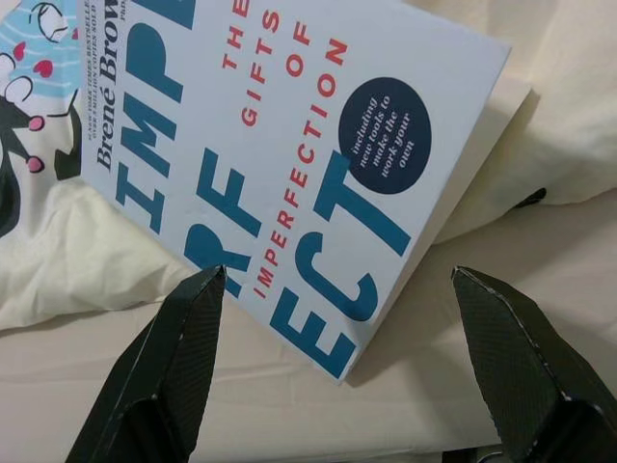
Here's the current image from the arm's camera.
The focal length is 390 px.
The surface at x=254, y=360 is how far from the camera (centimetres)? Approximately 19.3 centimetres.
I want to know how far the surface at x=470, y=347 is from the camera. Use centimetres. It's roughly 10.1 centimetres from the lens.
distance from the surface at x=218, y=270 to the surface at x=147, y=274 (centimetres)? Approximately 12.6 centimetres.
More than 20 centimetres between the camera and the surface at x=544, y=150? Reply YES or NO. NO.
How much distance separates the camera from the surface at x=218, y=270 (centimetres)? Looks like 10.4 centimetres.
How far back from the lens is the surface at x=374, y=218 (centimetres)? 13.0 centimetres, roughly.
